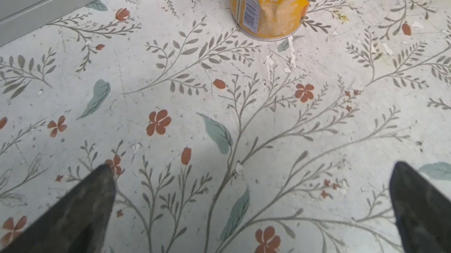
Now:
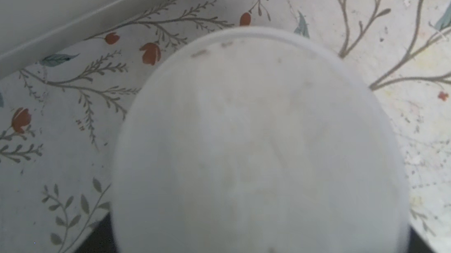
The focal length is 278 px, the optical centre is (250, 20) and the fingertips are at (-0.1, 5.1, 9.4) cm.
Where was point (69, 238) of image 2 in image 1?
[169, 63]
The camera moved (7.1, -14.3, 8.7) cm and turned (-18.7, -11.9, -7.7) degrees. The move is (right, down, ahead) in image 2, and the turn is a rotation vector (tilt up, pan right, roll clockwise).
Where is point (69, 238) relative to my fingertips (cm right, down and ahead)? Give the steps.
In image 1: (169, 63)
Lens distortion: small
With the camera's turn undone = (169, 63) rotated by (18.7, 11.9, 7.7) degrees = (230, -36)
Disparity in y = -36 − 238 = -274 px
Pixels from centre = -36 − 20 = -56 px
Depth = (focal length × move down − pixels from centre × move ahead) / disparity = (278 × (-14.3) − (-56) × 8.7) / (-274) = (-3975.4 − (-487.2)) / (-274) = -3488.2 / (-274) = 12.7 cm
Right of the camera ≈ -8.3 cm
Down from the camera ≈ 9.4 cm
Offset = (right, down, depth) − fingertips = (-8.3, 9.4, 12.7) − (-0.1, 5.1, 9.4) = (-8.2, 4.3, 3.3) cm
If I closed now, would that point be between the fingertips? no
